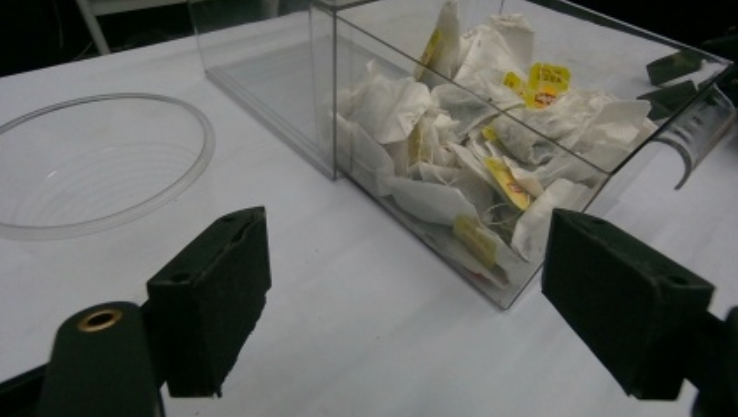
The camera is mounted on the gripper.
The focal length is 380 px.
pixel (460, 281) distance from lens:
8.2 in.
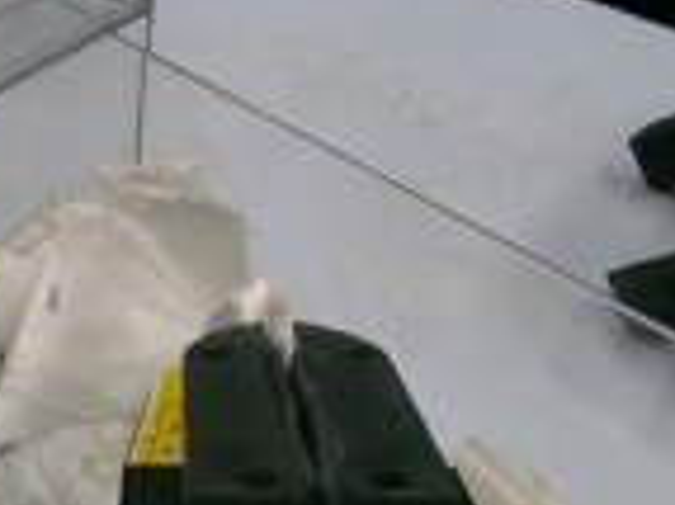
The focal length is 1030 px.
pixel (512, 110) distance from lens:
16.6 in.
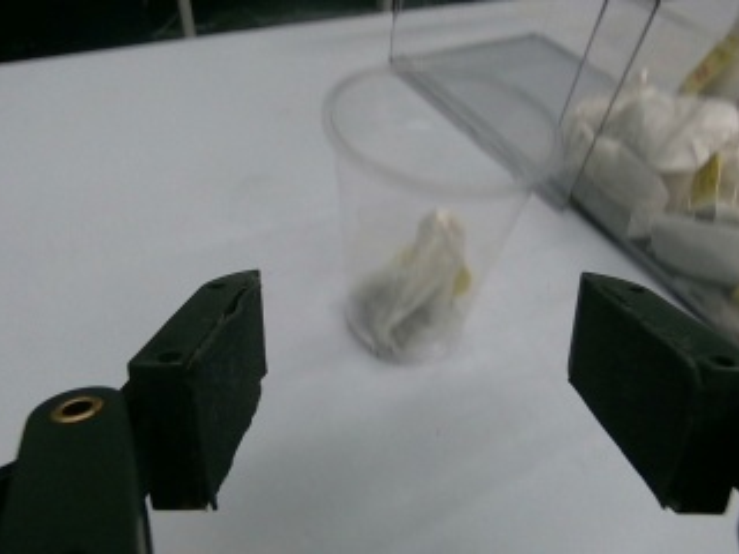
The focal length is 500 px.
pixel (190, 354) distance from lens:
2.7 in.
